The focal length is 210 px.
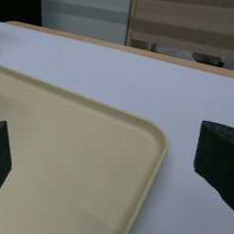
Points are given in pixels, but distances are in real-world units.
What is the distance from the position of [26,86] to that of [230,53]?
4.331ft

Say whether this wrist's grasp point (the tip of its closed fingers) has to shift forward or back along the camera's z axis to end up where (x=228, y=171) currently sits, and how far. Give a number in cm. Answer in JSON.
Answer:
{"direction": "back", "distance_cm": 2.7}

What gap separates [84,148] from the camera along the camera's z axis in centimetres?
20.4

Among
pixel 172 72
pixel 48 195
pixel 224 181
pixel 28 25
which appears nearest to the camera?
pixel 224 181

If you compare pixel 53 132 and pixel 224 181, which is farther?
pixel 53 132

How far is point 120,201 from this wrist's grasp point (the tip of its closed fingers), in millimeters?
80

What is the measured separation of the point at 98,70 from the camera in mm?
353

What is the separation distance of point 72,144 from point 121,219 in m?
0.085

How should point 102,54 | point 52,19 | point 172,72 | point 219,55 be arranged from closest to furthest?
point 172,72, point 102,54, point 219,55, point 52,19

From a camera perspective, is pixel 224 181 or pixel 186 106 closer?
pixel 224 181

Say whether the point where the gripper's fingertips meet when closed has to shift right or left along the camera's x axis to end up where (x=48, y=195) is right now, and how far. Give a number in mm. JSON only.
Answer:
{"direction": "left", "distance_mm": 45}

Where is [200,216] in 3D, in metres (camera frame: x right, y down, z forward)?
(0.061, 0.074, 0.168)

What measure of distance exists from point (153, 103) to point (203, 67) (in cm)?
22.6

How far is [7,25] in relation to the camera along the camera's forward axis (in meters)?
0.526

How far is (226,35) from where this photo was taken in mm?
1269

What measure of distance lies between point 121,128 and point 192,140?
0.248 feet

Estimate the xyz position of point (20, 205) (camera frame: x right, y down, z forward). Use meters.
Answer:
(-0.072, 0.067, 0.150)

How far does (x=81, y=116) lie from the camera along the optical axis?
245 millimetres

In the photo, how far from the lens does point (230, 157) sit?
0.085 meters

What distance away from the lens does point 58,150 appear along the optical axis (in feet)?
0.651

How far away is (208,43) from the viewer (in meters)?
1.327

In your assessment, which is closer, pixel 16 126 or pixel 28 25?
pixel 16 126

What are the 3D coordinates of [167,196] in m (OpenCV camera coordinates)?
(0.039, 0.064, 0.178)

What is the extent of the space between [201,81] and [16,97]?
0.280 metres

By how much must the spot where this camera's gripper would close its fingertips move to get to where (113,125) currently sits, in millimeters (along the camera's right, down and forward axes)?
(4, 3, 127)

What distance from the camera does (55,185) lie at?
0.167 metres

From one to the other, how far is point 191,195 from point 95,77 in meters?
0.217
